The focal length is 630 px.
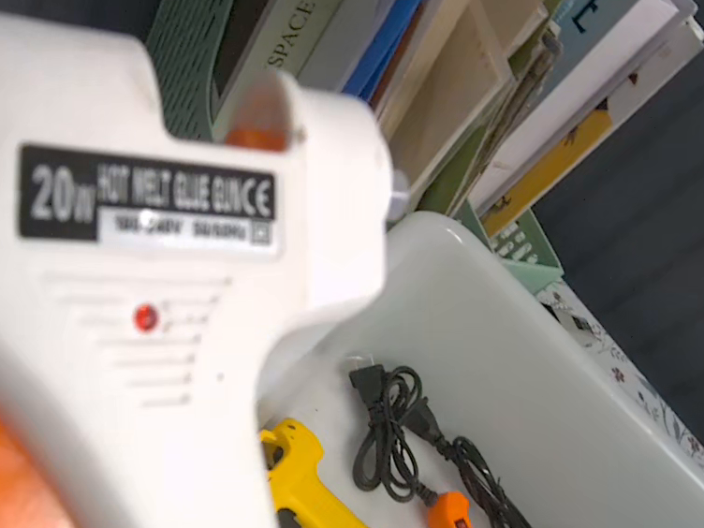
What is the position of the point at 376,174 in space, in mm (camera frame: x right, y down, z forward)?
(2, -11, 82)

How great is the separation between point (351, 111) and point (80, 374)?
0.04 metres

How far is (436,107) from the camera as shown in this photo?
47.3 centimetres

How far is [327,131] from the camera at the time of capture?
78mm

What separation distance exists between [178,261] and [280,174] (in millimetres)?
16

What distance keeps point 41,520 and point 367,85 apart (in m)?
0.40

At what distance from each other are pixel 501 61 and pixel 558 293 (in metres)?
0.38

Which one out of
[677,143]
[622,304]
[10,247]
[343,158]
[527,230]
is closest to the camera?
[10,247]

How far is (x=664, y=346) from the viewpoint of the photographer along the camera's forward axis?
79.5cm

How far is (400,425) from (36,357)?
1.421 ft

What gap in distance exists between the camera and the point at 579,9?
50.9cm

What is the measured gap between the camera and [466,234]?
458 mm

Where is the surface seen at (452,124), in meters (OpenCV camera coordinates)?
(0.065, -0.091, 0.465)

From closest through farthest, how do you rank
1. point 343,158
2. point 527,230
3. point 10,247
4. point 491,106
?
point 10,247 → point 343,158 → point 491,106 → point 527,230

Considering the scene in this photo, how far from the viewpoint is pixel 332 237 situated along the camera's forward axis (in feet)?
0.25

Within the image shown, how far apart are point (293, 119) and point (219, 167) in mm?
13

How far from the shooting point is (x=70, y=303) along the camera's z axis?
0.06 metres

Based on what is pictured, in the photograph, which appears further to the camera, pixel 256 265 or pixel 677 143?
pixel 677 143

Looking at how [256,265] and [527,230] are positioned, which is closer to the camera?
[256,265]

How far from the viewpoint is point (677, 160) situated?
745 millimetres

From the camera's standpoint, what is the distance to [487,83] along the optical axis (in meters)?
0.44

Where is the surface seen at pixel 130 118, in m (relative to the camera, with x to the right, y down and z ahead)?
(-0.024, -0.015, 0.065)
